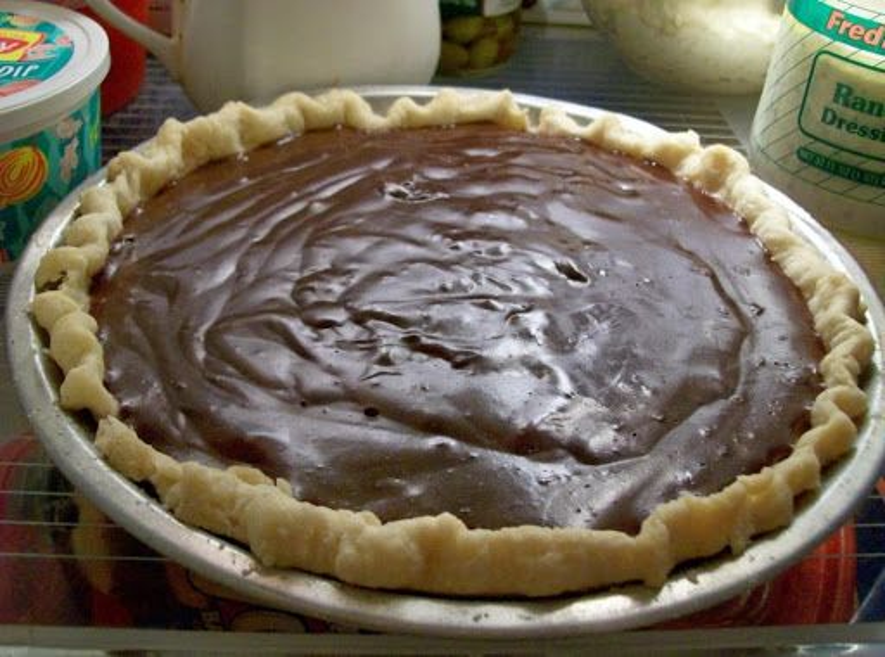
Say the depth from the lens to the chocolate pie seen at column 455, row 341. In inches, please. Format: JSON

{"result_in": 18.7}

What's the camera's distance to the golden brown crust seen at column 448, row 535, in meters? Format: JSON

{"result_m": 0.398}

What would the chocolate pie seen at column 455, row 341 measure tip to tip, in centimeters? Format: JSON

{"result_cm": 24.3}

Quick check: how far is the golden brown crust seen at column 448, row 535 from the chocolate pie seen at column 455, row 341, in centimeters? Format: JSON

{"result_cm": 9.0}

